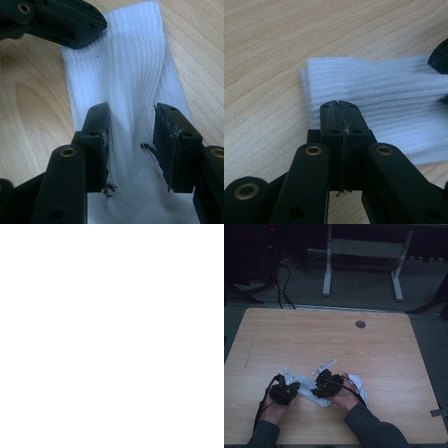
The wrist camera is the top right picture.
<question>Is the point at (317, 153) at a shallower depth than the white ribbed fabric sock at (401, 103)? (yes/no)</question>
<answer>Yes.</answer>
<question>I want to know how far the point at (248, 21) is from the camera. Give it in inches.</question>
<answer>About 6.3 inches.</answer>
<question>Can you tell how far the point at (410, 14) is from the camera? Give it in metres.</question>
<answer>About 0.166 metres.</answer>
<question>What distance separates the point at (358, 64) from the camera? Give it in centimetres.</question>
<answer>About 11.8 centimetres.</answer>
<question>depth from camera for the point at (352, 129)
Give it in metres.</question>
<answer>About 0.079 metres.</answer>
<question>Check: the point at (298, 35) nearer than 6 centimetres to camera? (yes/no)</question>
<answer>No.</answer>
